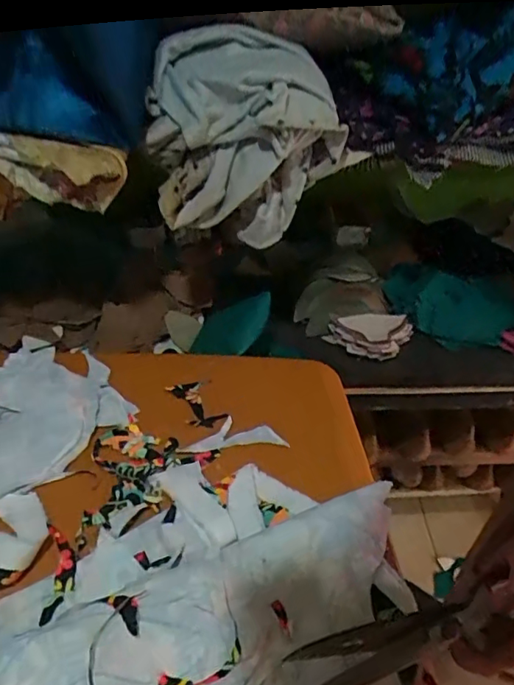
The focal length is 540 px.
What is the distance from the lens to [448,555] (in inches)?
44.10

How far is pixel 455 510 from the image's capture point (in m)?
1.157

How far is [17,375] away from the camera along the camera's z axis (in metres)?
0.501

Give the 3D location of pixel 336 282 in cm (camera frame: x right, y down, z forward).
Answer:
(10.8, -8.1, 73.1)

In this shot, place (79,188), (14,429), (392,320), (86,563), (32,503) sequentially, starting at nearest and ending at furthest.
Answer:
1. (86,563)
2. (32,503)
3. (14,429)
4. (79,188)
5. (392,320)

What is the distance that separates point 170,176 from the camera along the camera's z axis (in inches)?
21.49

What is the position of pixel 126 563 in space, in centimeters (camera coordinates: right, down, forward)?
(-8.8, 14.9, 36.6)

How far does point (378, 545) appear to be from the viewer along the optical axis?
1.219 ft

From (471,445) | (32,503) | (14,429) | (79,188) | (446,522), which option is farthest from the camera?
(446,522)

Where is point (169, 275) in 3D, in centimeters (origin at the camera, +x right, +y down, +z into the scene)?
(-11.7, -9.0, 72.6)

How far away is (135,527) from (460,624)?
21.5 centimetres

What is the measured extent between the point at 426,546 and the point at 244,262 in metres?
0.726

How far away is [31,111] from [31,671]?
395mm

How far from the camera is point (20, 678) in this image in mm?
278

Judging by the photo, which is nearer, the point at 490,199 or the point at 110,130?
the point at 110,130

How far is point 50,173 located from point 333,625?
0.444 meters

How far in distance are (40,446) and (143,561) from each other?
0.140 metres

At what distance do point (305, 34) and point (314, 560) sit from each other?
446mm

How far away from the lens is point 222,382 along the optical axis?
52.6 centimetres

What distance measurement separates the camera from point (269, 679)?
11.79 inches

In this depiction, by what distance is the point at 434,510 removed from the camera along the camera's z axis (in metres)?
1.162

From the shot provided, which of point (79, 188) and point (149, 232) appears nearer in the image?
point (79, 188)

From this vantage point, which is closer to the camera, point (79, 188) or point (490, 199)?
point (79, 188)
